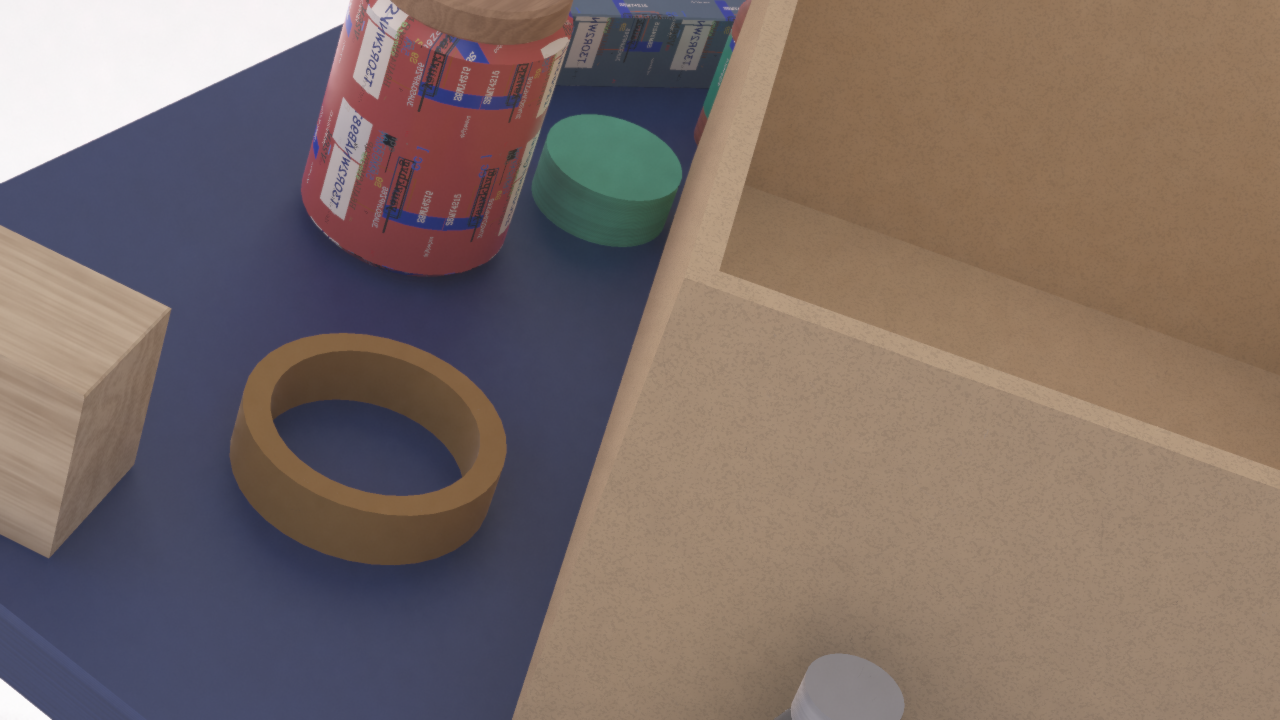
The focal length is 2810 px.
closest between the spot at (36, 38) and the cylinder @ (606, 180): the cylinder @ (606, 180)
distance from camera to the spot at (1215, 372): 1210 millimeters
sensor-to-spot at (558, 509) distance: 1023 millimeters
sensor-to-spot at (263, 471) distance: 967 millimeters
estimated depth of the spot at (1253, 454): 1171 millimeters
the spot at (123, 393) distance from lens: 925 millimeters
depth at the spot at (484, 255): 1110 millimeters
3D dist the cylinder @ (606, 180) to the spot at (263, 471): 244 millimeters
